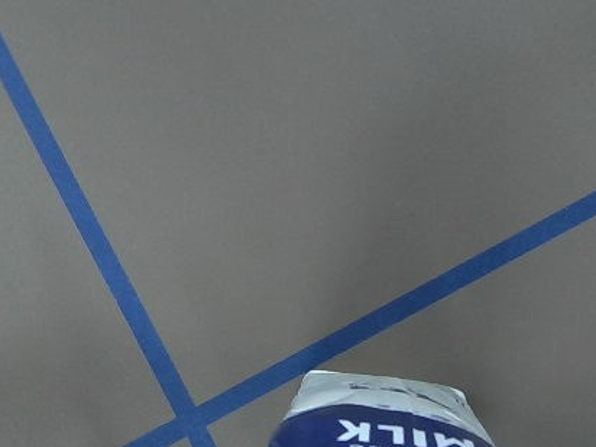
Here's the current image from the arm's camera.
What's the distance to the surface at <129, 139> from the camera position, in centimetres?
32.3 cm
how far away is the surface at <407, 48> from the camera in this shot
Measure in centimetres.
31.4 cm
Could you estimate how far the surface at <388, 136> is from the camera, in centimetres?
31.2 cm
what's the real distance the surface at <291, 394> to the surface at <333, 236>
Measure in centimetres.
7.5 cm
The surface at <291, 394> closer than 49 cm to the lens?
Yes
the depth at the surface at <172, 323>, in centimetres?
31.4 cm
